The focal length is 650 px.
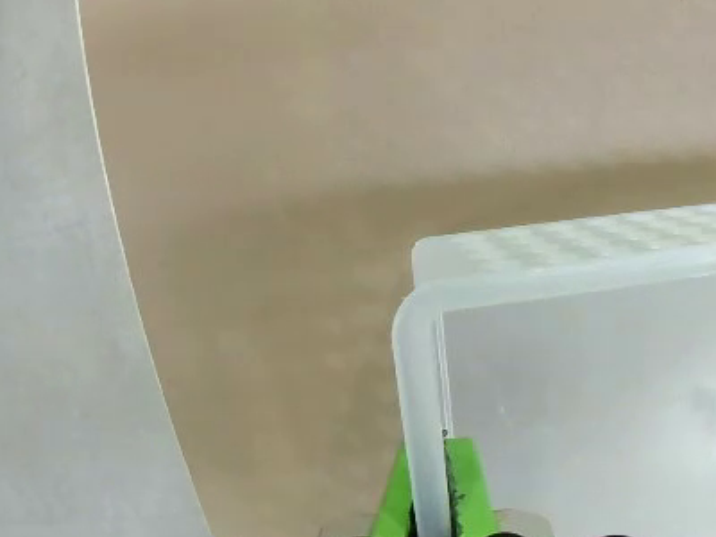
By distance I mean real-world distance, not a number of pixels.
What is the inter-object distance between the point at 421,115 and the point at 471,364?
0.230 ft

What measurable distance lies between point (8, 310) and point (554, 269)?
1167 millimetres

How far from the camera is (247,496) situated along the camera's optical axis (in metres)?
0.201

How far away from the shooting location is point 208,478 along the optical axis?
199 mm

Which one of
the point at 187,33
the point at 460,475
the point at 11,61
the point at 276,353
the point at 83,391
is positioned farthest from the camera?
the point at 83,391

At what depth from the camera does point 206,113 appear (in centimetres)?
17.2

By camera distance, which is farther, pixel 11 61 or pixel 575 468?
pixel 11 61

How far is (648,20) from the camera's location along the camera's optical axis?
6.44 inches

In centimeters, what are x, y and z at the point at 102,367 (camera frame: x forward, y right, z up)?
(109.3, -45.8, -17.4)

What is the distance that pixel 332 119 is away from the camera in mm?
172

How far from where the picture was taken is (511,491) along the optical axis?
0.620 feet

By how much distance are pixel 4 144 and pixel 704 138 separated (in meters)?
1.104

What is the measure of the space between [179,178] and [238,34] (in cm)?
4.3

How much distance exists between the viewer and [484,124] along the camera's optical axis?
0.172 metres

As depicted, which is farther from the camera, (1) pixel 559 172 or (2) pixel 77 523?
(2) pixel 77 523

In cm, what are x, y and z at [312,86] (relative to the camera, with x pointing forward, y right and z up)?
(17.0, -1.3, 4.9)

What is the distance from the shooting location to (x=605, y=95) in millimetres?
170

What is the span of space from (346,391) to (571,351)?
0.067m

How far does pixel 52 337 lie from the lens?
1079 mm

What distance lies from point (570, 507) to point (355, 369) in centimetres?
8.3

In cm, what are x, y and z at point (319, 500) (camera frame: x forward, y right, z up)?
(20.1, -1.3, -7.5)

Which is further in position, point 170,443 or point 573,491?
point 170,443

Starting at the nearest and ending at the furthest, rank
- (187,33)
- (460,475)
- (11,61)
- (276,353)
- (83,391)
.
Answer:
(460,475) < (187,33) < (276,353) < (11,61) < (83,391)
